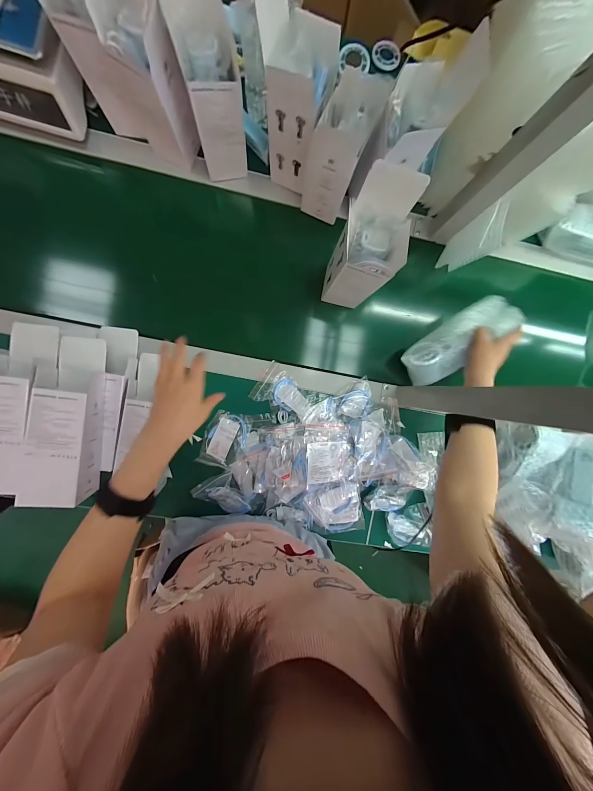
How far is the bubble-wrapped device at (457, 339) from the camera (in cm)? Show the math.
Edges: (410, 381), (516, 307)
Real span ≈ 24.0 cm
Apparent span = sqrt((516 - 410)^2 + (381 - 307)^2) = 129 px
Focal length ≈ 270 px
Distance = focal length * real span / apparent span = 270 * 24.0 / 129 = 50.2 cm
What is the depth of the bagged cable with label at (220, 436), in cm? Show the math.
Edges: (233, 414), (214, 466)
Real span ≈ 10.7 cm
Apparent span = sqrt((233 - 214)^2 + (466 - 414)^2) = 55 px
Distance = focal length * real span / apparent span = 270 * 10.7 / 55 = 52.5 cm
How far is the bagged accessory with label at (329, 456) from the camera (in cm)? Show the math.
Edges: (329, 424), (329, 484)
Real span ≈ 11.5 cm
Apparent span = 484 - 424 = 60 px
Distance = focal length * real span / apparent span = 270 * 11.5 / 60 = 51.8 cm
